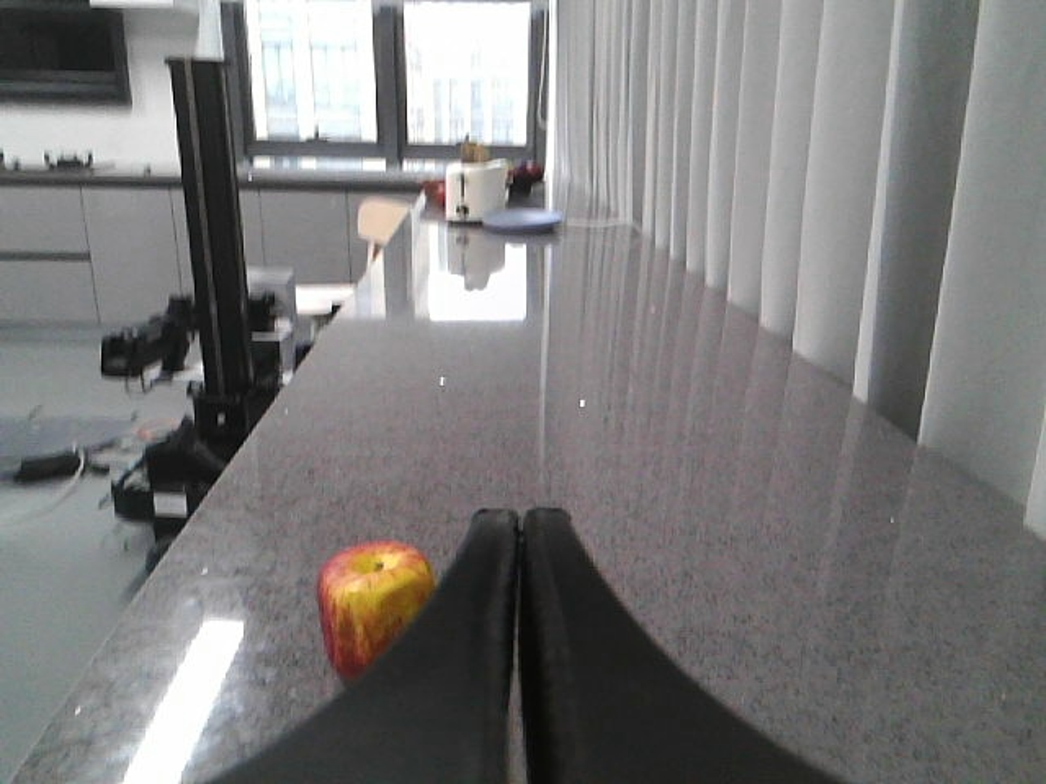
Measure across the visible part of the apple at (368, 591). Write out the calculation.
Physical size ≈ 6.5 cm
Edge pixels: (324, 636), (412, 549)
Size in the image = √((412 − 324)² + (636 − 549)²) = 124 px
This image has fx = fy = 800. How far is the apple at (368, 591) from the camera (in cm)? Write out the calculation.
Distance = focal length × physical size / size in the image = 800 × 6.5 / 124 = 41.9 cm
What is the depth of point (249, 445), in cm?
76.6
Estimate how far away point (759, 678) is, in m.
0.450
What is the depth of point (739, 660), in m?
0.464
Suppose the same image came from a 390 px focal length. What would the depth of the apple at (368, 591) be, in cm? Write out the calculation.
Distance = focal length × physical size / size in the image = 390 × 6.5 / 124 = 20.4 cm
